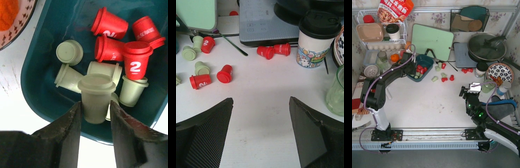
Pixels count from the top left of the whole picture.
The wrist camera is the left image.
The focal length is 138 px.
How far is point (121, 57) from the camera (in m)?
0.180
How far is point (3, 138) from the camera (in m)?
0.033
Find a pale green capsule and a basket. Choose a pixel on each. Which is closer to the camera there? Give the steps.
Pale green capsule: pixel (96, 96), depth ≈ 11.5 cm
Basket: pixel (37, 70), depth ≈ 17.2 cm
Depths: 11.5 < 17.2
Closer: pale green capsule
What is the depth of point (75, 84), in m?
0.184
